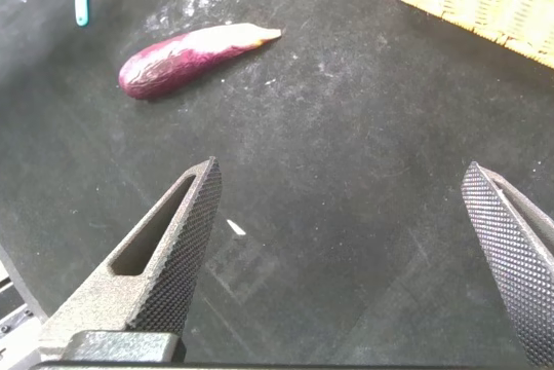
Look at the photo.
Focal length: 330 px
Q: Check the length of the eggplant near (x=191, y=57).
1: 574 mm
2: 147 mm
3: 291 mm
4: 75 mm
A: 2: 147 mm
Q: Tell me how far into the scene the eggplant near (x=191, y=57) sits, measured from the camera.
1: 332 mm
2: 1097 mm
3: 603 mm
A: 1: 332 mm
